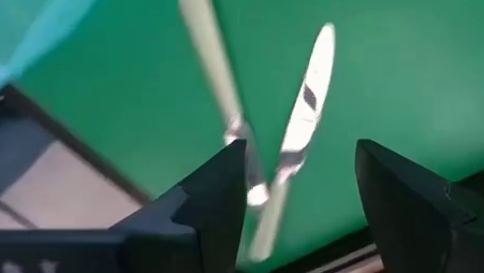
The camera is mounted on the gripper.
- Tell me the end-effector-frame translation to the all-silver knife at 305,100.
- right: 0.7 cm, down: 3.1 cm, forward: 13.3 cm
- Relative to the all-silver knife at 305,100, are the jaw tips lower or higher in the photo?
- lower
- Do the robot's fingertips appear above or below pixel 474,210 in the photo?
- above
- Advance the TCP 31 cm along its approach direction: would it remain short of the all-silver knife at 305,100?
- no
